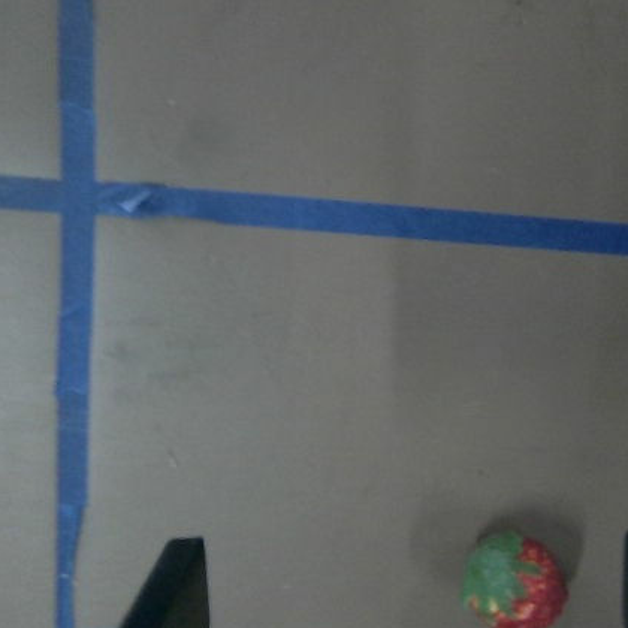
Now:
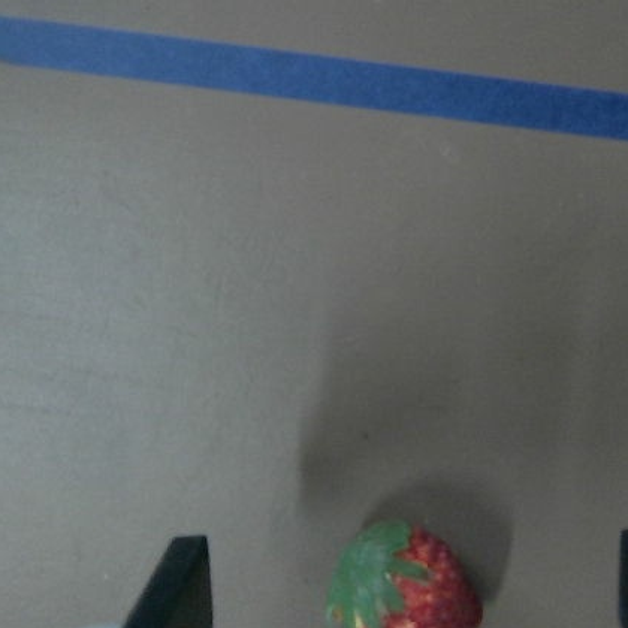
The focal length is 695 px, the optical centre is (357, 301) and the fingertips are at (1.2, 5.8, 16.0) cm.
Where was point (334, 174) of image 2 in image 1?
[461, 292]
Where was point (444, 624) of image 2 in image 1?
[553, 603]
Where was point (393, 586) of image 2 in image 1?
[518, 580]
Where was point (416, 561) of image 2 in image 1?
[529, 561]
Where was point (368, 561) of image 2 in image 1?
[496, 563]
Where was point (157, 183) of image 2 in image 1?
[333, 305]
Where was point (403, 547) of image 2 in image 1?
[519, 552]
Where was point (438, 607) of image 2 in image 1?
[548, 592]
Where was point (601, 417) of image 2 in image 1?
out of view
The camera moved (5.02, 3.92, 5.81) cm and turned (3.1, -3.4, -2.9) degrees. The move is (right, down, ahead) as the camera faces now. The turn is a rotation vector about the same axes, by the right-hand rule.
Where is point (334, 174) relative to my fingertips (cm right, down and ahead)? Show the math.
Same point in image 1: (461, 292)
Lens distortion: small
With the camera's turn undone = (461, 292) rotated by (-3.1, 3.4, 2.9) degrees = (503, 336)
Parallax in x = 503 − 334 = 169 px
Pixels from centre = 503 − 357 = 146 px
Depth = (focal length × move right − pixels from centre × move ahead) / parallax = (695 × 5.02 − 146 × 5.81) / 169 = (3488.9 − 848.26) / 169 = 2640.64 / 169 = 15.6 cm
Right of the camera = (x − centre x) × depth / focal length = (334 − 357) × 15.6 / 695 = -0.5 cm
Down from the camera = (y − centre y) × depth / focal length = (174 − 301) × 15.6 / 695 = -2.9 cm
Offset = (right, down, depth) − fingertips = (-0.5, -2.9, 15.6) − (1.2, 5.8, 16.0) = (-1.7, -8.7, -0.4) cm
Between the fingers? no
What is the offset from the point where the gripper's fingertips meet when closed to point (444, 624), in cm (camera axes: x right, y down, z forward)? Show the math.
Same point in image 1: (553, 603)
Lens distortion: small
With the camera's turn undone = (553, 603) rotated by (-3.1, 3.4, 2.9) degrees = (587, 666)
Parallax in x = 587 − 444 = 143 px
Pixels from centre = 587 − 357 = 230 px
Depth = (focal length × move right − pixels from centre × move ahead) / parallax = (695 × 5.02 − 230 × 5.81) / 143 = (3488.9 − 1336.3) / 143 = 2152.6 / 143 = 15.1 cm
Right of the camera = (x − centre x) × depth / focal length = (444 − 357) × 15.1 / 695 = 1.9 cm
Down from the camera = (y − centre y) × depth / focal length = (624 − 301) × 15.1 / 695 = 7.0 cm
Offset = (right, down, depth) − fingertips = (1.9, 7.0, 15.1) − (1.2, 5.8, 16.0) = (0.7, 1.2, -0.9) cm
Between the fingers? maybe
